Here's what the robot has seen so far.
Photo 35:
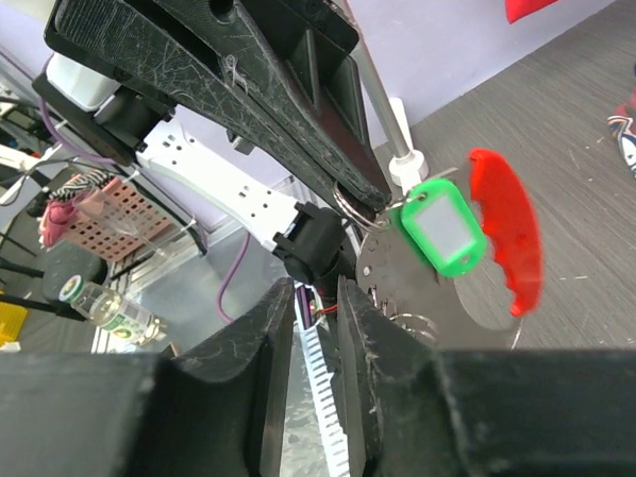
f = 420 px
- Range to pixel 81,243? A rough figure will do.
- 939 millimeters
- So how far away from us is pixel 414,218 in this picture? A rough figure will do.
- 150 millimeters
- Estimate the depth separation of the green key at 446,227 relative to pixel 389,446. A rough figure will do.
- 92 millimeters
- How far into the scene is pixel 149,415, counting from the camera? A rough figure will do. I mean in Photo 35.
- 38 millimeters
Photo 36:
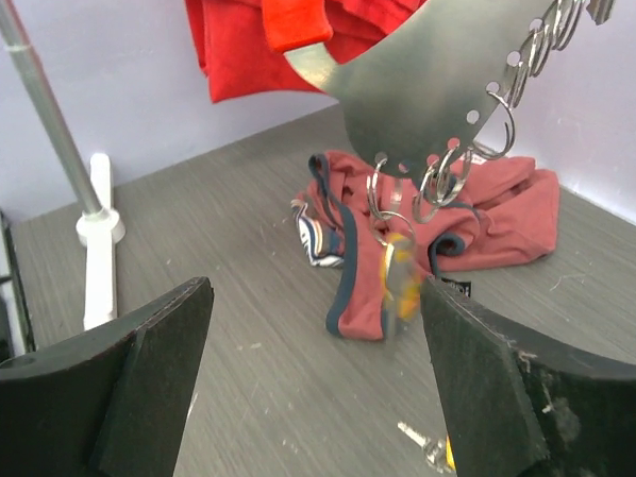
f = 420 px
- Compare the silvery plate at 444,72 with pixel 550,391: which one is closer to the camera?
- Pixel 550,391
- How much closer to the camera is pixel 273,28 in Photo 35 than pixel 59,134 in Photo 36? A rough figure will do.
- 317 millimeters
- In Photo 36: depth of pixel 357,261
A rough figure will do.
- 485 millimeters
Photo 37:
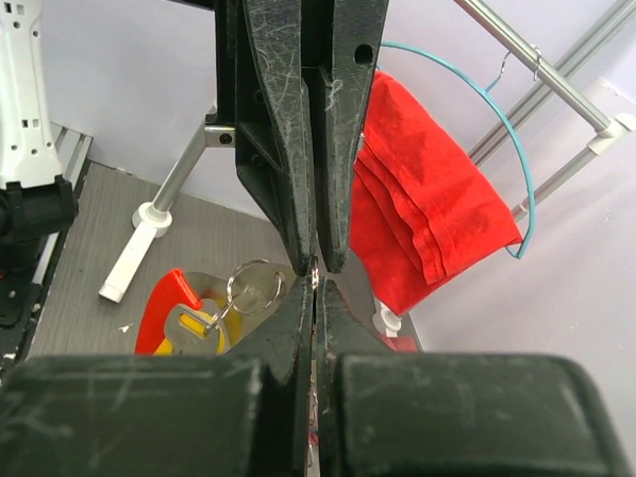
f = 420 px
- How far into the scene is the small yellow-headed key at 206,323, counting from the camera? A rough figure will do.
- 152 millimeters
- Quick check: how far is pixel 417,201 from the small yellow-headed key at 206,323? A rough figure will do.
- 507 millimeters
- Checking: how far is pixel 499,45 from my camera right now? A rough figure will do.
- 752 millimeters
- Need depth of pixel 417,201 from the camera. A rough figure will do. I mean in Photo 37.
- 615 millimeters
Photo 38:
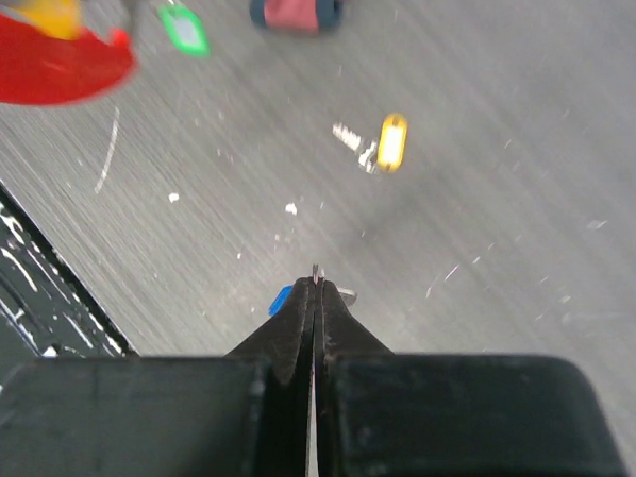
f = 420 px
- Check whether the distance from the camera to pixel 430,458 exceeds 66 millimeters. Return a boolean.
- False
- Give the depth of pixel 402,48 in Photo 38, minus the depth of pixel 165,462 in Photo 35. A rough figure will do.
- 327 millimeters
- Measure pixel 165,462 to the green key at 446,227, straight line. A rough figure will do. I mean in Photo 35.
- 129 millimeters
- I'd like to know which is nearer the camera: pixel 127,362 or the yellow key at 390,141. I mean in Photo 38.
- Pixel 127,362
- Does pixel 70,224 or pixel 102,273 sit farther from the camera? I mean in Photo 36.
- Pixel 70,224
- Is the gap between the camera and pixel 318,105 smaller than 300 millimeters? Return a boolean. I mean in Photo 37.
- True
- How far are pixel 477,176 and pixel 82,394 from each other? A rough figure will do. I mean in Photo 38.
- 378 millimeters
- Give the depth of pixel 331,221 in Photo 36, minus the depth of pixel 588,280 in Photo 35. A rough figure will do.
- 109 millimeters
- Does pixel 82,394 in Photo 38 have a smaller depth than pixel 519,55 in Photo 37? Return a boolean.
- True
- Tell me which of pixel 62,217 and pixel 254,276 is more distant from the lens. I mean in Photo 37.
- Pixel 62,217
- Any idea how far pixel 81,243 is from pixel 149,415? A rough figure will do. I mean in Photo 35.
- 1039 millimeters
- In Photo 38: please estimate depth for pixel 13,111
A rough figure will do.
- 378 millimeters
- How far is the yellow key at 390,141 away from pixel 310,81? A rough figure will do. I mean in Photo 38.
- 91 millimeters
